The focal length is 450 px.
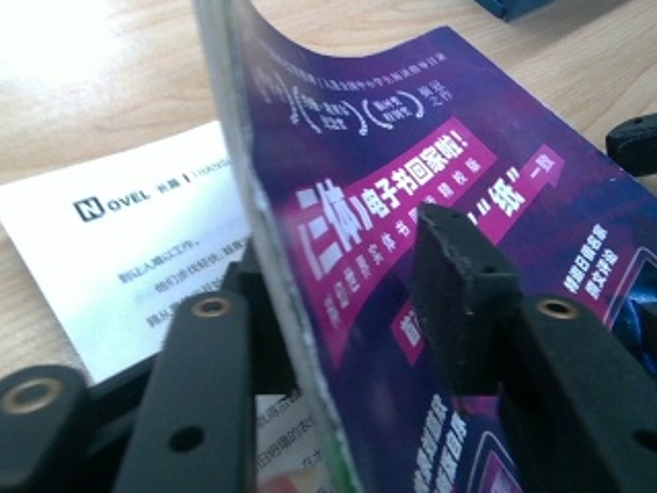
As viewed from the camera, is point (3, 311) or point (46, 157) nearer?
point (3, 311)

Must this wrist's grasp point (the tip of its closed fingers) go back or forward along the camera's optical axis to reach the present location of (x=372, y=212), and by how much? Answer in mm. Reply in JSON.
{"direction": "forward", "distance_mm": 28}

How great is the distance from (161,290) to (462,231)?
81 mm

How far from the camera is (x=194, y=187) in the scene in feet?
0.459

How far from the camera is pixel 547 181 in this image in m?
0.158

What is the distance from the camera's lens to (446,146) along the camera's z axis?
0.158 metres

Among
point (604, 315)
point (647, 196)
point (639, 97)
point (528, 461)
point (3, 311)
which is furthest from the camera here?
point (639, 97)

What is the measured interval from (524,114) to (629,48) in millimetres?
114

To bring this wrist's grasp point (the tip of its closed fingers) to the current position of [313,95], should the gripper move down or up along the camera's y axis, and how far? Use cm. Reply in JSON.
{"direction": "up", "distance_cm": 4.7}

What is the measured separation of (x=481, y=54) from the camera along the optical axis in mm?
189

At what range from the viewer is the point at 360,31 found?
19.7 centimetres

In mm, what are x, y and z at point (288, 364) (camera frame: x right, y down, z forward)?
(-8, 22, 84)

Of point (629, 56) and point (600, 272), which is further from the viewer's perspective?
point (629, 56)

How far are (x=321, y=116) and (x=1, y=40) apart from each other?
11.6cm

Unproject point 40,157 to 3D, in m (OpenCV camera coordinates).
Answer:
(-0.088, -0.027, 0.135)

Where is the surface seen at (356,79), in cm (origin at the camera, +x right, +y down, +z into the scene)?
(1.0, -6.3, 16.7)

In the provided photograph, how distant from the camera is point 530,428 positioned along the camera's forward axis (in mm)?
66

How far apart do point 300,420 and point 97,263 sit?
69mm

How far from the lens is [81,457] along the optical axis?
0.056 m

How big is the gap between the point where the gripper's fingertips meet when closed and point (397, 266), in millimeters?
27

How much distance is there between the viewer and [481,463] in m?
0.092

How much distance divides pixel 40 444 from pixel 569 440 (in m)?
0.061

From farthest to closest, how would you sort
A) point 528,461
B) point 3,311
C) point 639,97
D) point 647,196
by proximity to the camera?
point 639,97 > point 647,196 > point 3,311 > point 528,461

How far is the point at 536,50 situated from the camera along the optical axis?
216 millimetres

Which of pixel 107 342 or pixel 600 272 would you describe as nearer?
pixel 107 342

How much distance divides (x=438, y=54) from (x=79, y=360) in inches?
6.64

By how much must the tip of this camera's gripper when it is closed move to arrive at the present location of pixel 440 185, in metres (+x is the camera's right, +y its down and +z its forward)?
(0.032, -0.015, 0.040)
